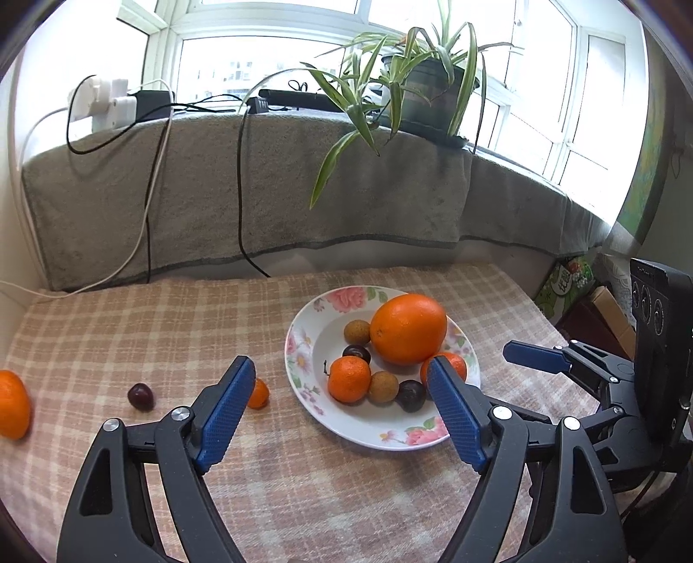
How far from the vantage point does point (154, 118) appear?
0.19 m

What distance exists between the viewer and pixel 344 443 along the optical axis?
0.601 ft

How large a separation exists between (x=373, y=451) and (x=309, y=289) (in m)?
0.20

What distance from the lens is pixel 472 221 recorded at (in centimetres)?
40.3

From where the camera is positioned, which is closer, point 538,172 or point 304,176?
point 304,176

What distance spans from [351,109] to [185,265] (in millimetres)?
269

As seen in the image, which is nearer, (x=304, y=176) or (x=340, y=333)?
(x=340, y=333)

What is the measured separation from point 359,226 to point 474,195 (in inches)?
7.80

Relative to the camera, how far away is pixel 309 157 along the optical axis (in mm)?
273

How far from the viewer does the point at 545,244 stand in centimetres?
50.3

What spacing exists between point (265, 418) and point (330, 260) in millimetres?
240

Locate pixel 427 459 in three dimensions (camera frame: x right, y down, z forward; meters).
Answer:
(0.069, 0.139, 0.174)

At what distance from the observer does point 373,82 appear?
6.77 inches

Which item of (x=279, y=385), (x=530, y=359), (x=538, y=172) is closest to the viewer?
(x=530, y=359)

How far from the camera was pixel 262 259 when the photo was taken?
0.34 metres

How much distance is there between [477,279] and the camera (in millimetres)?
414

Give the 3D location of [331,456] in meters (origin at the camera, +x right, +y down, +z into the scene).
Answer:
(-0.007, 0.128, 0.173)
